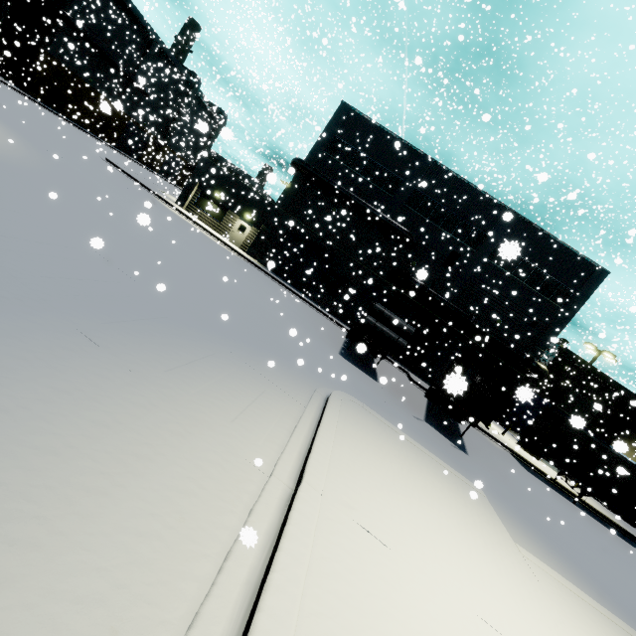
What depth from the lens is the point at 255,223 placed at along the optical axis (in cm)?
2805

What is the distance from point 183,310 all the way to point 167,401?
4.03 metres

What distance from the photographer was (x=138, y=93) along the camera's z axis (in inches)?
1805

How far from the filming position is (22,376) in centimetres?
355

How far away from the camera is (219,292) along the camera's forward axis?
12.0 metres

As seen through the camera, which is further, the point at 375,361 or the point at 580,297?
the point at 580,297

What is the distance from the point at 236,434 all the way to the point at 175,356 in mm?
2034

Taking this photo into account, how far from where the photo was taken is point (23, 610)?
204cm

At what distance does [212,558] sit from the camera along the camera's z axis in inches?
121

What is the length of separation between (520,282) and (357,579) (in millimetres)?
27439

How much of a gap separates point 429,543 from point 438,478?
319 centimetres

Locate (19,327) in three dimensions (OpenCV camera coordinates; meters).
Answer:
(-3.92, 0.12, 4.18)

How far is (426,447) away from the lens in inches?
426

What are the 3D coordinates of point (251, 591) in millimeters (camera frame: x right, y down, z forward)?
(-612, 2537, 2947)

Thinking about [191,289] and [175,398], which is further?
[191,289]

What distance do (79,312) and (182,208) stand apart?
87.4 ft

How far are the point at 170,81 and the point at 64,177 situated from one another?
48.8 meters

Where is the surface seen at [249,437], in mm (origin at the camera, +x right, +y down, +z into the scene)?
(-1104, 1942, 5156)

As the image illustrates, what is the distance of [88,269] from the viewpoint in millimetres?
6949

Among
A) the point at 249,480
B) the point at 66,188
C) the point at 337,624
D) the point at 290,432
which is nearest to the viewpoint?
the point at 337,624

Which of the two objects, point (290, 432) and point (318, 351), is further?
point (318, 351)

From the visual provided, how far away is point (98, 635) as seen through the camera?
2156mm

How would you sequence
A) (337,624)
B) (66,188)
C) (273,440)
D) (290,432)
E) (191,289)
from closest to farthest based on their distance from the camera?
(337,624), (273,440), (290,432), (191,289), (66,188)
